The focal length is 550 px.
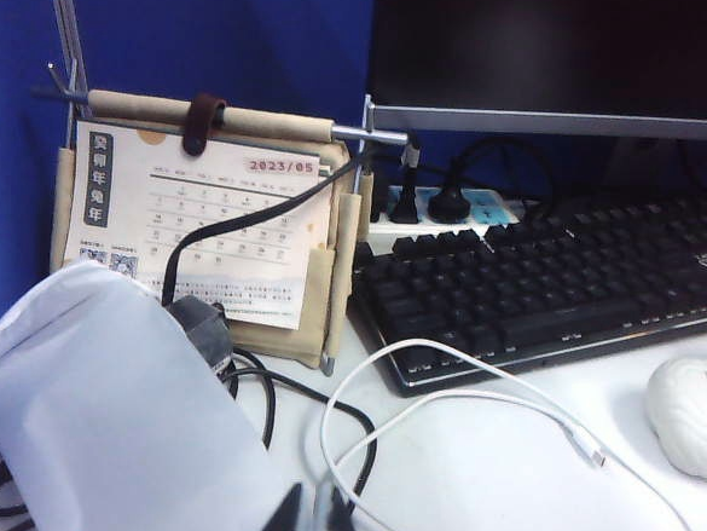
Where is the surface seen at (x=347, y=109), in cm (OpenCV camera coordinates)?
(-0.6, -15.5, 54.9)

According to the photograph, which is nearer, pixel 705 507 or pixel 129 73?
pixel 705 507

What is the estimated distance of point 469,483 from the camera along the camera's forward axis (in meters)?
0.30

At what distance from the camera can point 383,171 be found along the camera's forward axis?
51.5 cm

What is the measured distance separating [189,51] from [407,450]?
1.290 ft

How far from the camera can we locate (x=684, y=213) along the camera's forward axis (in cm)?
50.7

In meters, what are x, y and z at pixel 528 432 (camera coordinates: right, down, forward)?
(0.109, 0.104, 0.338)

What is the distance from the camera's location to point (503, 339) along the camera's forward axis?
0.37 metres

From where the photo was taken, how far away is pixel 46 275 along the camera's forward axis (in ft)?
1.34

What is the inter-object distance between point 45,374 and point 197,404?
0.08 metres

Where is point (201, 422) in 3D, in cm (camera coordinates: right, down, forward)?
(-7.2, 7.4, 26.1)

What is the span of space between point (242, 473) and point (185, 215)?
0.585 ft

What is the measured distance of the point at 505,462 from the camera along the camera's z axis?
1.040ft

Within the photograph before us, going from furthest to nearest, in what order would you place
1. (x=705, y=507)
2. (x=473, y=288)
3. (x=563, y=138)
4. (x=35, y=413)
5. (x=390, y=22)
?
(x=563, y=138)
(x=473, y=288)
(x=390, y=22)
(x=705, y=507)
(x=35, y=413)

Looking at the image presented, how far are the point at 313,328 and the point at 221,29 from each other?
29.8cm

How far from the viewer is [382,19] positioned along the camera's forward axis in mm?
366

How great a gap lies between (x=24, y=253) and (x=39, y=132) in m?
0.09

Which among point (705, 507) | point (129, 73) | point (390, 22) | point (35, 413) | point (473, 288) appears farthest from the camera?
point (129, 73)

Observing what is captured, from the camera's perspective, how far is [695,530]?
287mm

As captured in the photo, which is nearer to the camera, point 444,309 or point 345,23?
point 444,309

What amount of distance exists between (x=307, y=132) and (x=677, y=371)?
268 mm

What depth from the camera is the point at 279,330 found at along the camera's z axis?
36.4 cm

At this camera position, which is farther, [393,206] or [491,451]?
[393,206]
